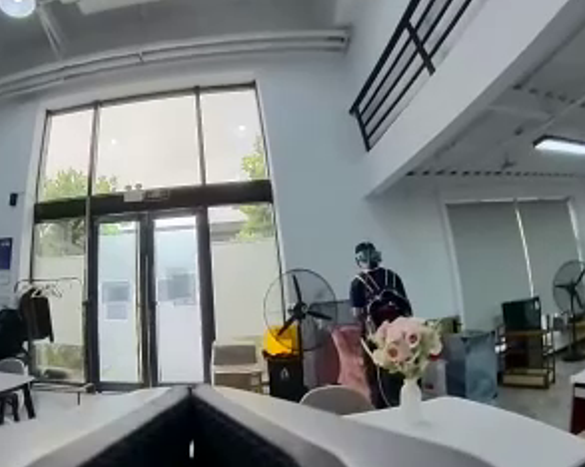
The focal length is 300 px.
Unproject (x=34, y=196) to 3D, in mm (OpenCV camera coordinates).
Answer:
(-3622, -569, 3249)

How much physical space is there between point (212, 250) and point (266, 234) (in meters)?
0.745

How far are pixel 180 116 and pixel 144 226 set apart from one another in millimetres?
1779

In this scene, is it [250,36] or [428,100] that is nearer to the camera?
[428,100]

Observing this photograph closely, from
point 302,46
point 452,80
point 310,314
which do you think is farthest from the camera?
point 302,46

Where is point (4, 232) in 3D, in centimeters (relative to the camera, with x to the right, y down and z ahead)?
(-380.2, -2.5, 283.9)

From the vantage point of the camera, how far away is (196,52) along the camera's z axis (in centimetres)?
376.9

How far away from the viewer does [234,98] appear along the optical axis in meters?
4.376

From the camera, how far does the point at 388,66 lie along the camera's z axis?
3.435m

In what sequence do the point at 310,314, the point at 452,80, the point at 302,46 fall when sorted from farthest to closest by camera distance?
the point at 302,46
the point at 310,314
the point at 452,80

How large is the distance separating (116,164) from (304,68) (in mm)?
3187

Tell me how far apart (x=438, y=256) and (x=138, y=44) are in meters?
4.970

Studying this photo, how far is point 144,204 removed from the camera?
3.673 metres

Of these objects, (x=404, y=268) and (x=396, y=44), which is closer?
(x=396, y=44)

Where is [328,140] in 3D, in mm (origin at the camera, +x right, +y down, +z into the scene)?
(521, -1255, 4172)

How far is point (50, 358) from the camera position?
2.956 meters

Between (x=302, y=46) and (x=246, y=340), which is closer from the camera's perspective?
(x=246, y=340)

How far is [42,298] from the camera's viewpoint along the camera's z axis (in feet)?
9.379

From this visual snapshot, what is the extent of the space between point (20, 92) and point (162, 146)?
2.544 m

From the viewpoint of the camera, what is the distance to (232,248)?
3.876 meters

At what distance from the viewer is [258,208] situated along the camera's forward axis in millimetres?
4083

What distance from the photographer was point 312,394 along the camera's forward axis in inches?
44.82

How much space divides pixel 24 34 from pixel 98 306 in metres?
4.604
